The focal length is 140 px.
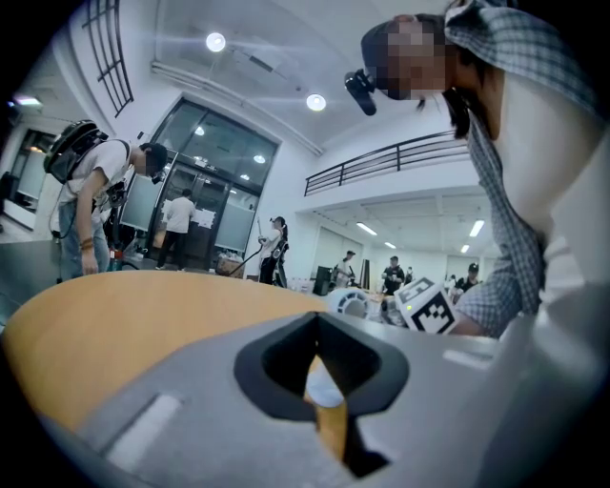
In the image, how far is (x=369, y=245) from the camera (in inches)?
169.31

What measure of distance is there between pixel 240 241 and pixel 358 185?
2267 millimetres

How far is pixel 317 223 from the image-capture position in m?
3.288

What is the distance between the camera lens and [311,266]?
323.9cm

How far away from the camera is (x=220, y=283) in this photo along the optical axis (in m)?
0.431

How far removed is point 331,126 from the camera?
242.2 cm

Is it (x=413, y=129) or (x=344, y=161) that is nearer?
(x=413, y=129)

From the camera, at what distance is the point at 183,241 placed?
194.8 centimetres

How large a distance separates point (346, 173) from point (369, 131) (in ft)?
3.224

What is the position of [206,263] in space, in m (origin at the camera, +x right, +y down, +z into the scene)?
(-1.725, 0.368, 2.244)

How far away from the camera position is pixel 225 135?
214.6cm

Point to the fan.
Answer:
[354, 304]

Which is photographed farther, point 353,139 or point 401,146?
point 353,139

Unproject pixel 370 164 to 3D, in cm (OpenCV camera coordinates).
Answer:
(101.5, -121.1, 195.8)

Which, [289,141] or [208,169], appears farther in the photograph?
[289,141]

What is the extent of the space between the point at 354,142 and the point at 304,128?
1.136 metres

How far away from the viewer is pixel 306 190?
3.028 metres

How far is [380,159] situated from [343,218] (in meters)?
1.482
